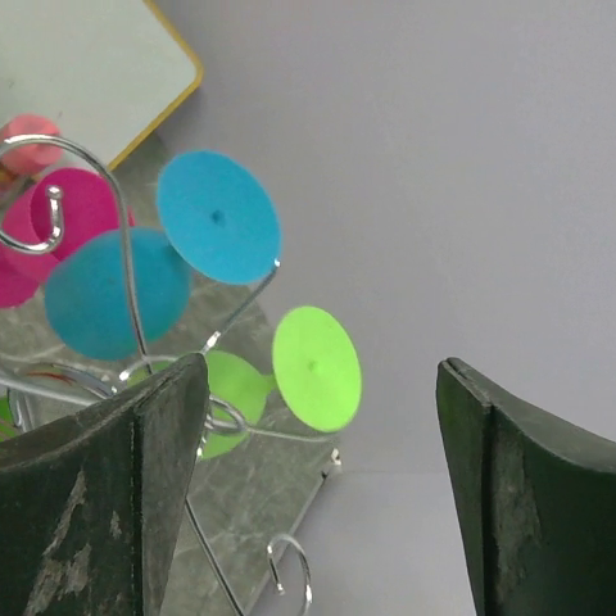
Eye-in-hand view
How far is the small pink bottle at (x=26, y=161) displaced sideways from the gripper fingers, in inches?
10.0 inches left.
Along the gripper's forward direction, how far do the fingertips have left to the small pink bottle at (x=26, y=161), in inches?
10.4 inches.
